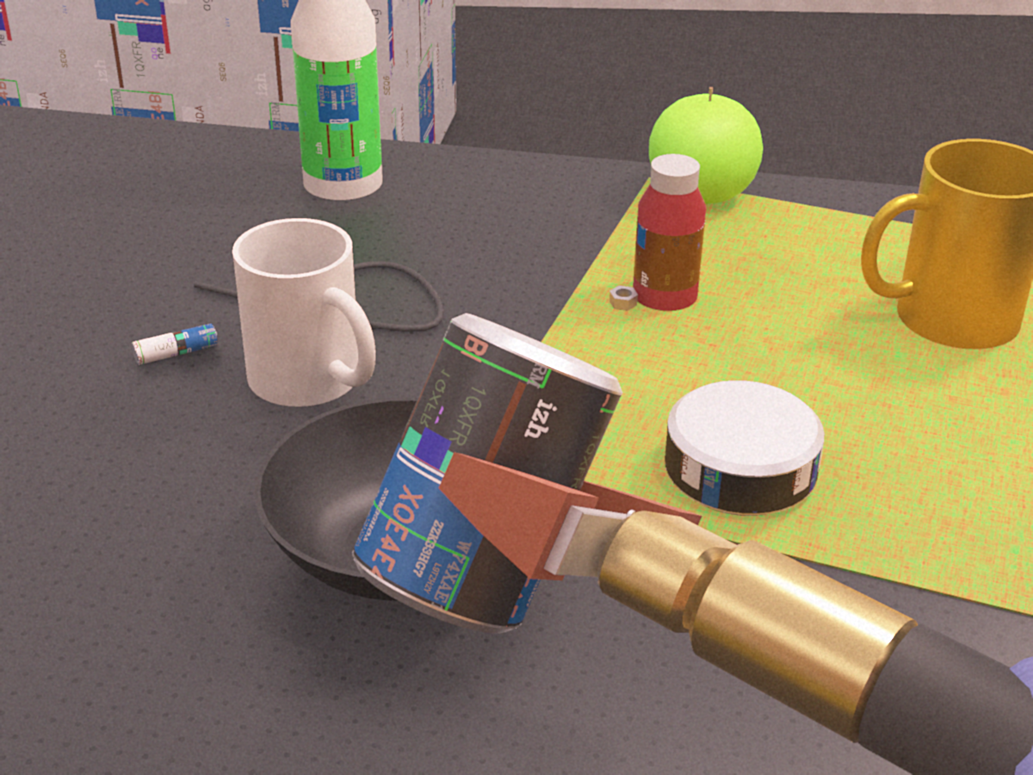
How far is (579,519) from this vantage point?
0.510 m

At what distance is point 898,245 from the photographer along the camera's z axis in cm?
103.9

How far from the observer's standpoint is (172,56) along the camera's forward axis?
251.4 cm

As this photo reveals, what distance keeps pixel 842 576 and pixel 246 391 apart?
0.366m

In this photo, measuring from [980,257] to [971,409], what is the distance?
93 millimetres

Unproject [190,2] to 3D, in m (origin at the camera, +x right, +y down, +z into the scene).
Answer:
(-0.539, -0.637, 2.451)

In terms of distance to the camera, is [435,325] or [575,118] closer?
[435,325]

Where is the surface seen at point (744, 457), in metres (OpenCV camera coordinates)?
(0.120, 0.037, 0.783)

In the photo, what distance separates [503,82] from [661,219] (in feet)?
7.611

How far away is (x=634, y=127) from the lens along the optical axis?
300.7cm

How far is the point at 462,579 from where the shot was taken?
22.11 inches

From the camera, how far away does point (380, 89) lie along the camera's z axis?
2.482 meters

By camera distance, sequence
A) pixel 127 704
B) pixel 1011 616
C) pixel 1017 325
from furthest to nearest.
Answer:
pixel 1017 325
pixel 1011 616
pixel 127 704

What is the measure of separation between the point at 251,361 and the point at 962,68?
2.739m

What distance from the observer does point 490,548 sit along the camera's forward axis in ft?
1.844

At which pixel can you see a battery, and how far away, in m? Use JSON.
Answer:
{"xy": [175, 344], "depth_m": 0.911}

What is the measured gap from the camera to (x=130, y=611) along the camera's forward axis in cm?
73.6

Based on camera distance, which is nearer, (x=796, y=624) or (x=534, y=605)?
(x=796, y=624)
